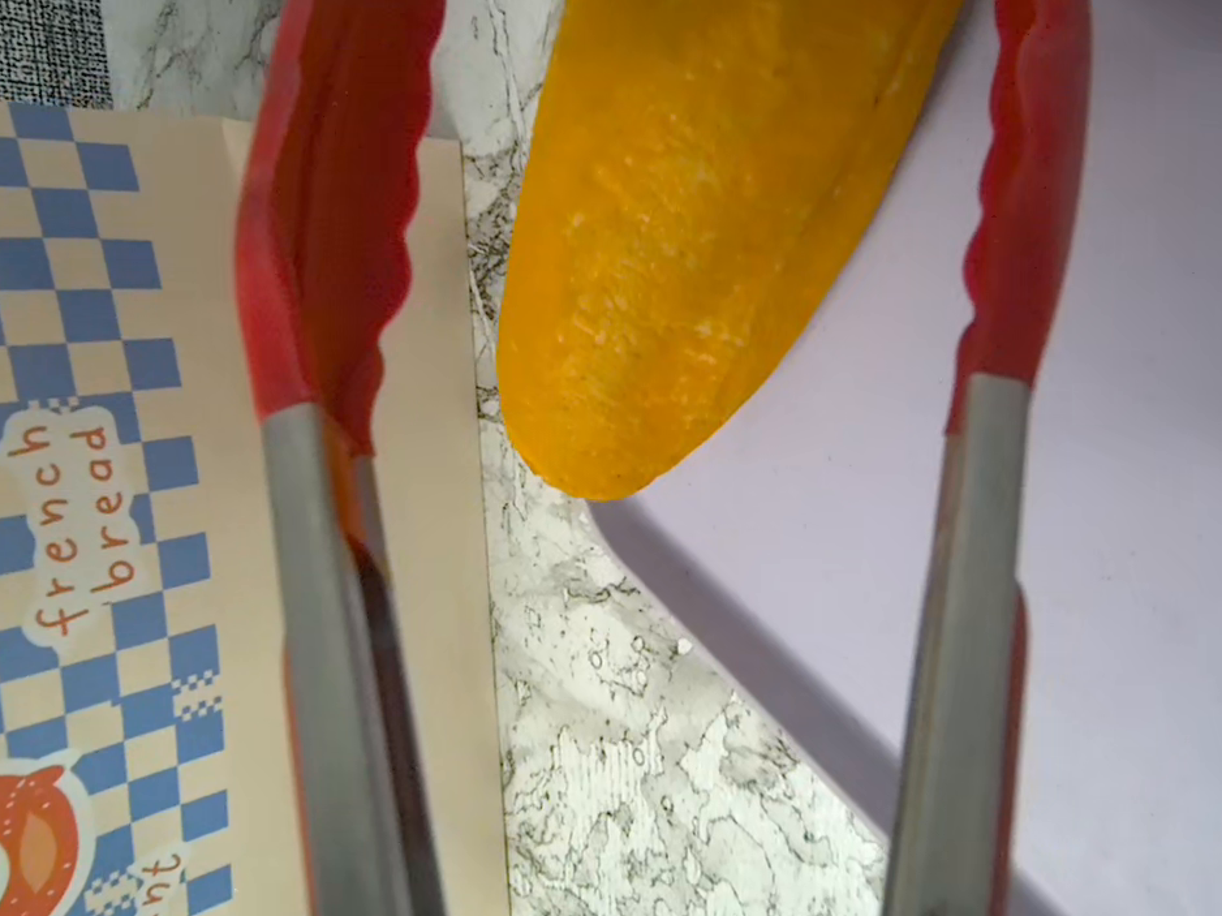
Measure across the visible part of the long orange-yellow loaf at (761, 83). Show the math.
Actual size ~ 6.6 cm
Opposite edges: (566, 8), (906, 139)
Apparent size = sqrt((906 - 566)**2 + (139 - 8)**2) = 364 px
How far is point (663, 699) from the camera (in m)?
0.259
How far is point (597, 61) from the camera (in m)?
0.160
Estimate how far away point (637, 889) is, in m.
0.280
